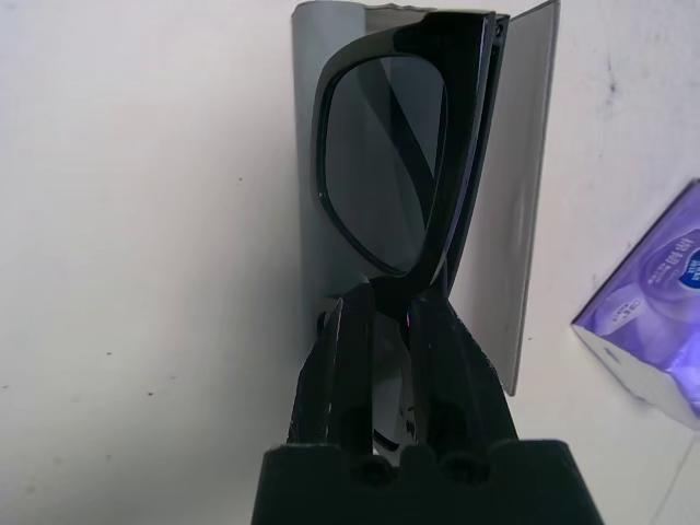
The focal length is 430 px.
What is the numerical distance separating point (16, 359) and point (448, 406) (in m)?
0.165

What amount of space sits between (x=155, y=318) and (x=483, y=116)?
14.6 centimetres

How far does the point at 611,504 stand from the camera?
1.075 feet

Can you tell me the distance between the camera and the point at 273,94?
0.167 m

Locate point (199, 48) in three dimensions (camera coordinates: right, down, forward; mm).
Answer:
(-52, -76, 155)

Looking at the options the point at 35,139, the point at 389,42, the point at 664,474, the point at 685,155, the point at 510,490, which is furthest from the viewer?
the point at 664,474

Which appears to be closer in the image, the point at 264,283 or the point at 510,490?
the point at 510,490

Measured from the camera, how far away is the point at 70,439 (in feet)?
0.577

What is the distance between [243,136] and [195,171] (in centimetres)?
2.3

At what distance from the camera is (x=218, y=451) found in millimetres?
201

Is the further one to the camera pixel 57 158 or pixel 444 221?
pixel 57 158

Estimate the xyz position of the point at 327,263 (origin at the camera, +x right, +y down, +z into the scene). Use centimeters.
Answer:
(-0.7, 0.1, 18.1)

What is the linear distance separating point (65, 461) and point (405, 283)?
16.5 centimetres

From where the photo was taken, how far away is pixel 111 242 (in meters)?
0.161

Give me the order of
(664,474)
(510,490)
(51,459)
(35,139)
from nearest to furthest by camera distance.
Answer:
1. (510,490)
2. (35,139)
3. (51,459)
4. (664,474)

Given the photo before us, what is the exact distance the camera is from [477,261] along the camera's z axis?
0.662 ft

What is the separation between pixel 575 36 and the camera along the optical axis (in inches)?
8.13

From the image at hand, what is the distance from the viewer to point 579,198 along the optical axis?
0.235 meters

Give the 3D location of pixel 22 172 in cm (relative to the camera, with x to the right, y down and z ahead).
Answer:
(-11.0, -3.0, 14.6)

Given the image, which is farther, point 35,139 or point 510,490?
point 35,139

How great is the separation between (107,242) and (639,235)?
285 millimetres

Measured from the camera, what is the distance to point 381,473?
0.061 metres

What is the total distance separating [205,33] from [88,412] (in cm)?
15.6
